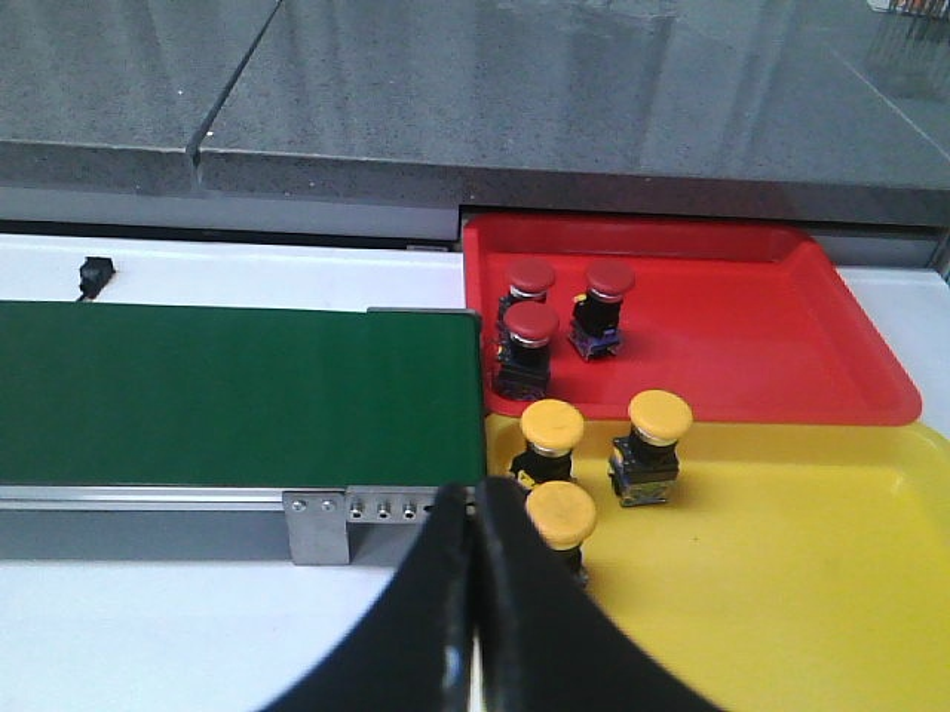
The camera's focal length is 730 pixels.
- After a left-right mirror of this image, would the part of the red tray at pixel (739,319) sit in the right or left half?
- Left
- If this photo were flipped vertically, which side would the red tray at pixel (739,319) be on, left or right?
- Right
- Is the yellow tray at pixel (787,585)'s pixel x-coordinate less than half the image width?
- No
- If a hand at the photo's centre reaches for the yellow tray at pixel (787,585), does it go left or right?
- Right
